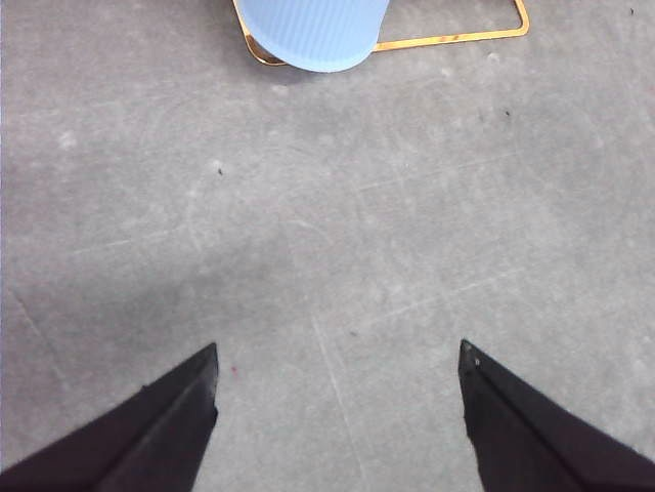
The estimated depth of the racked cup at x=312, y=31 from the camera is 24.5 cm.
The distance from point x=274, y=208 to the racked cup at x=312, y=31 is 10.0 cm.
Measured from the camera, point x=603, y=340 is 32.2 cm away.
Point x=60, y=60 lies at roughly 26.7 cm from the camera.
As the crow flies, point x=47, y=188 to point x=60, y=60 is 7.8 cm.
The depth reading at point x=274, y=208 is 28.0 cm.
